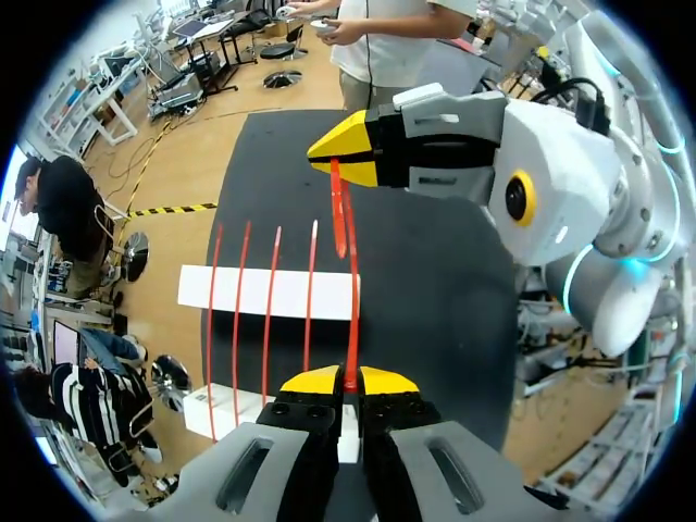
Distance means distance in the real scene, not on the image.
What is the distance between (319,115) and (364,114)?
502 millimetres

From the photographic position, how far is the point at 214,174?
1.275 meters

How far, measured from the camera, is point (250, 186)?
0.443 meters

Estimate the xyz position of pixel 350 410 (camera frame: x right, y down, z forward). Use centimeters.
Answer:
(-0.4, 24.9, 35.1)

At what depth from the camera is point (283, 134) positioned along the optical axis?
48.0cm

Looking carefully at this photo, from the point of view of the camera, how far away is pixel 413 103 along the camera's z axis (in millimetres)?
99

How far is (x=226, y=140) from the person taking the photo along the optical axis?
52.89 inches

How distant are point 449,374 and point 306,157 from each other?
0.556 metres

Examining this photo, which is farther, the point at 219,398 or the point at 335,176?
the point at 219,398

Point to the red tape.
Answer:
[352,317]

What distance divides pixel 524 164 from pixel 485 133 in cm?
3.8

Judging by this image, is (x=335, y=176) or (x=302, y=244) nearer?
(x=335, y=176)

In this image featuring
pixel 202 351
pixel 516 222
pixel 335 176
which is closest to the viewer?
pixel 516 222

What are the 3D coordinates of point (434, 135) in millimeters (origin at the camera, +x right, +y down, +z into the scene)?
(47, -78, 112)

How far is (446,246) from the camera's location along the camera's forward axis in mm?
455

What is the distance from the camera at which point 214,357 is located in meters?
0.362

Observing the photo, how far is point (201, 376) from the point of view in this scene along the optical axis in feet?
3.301

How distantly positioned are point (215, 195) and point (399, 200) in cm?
129.7
